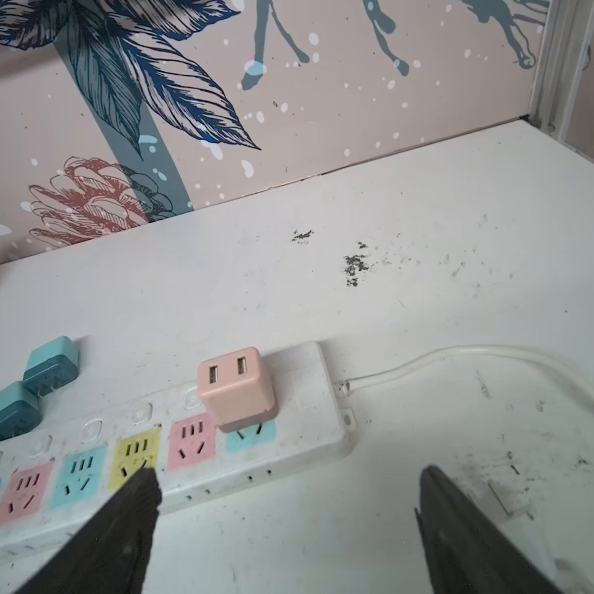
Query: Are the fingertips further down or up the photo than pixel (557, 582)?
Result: up
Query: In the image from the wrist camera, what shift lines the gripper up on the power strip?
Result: left by 0.183 m, down by 0.136 m
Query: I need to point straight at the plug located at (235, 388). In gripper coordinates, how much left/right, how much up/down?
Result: left by 0.029 m, down by 0.049 m
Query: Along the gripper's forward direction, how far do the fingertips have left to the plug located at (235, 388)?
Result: about 0.090 m
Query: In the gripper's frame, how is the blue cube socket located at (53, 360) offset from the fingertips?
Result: left by 0.229 m, down by 0.118 m, forward by 0.207 m
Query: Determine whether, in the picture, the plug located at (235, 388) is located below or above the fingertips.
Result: above
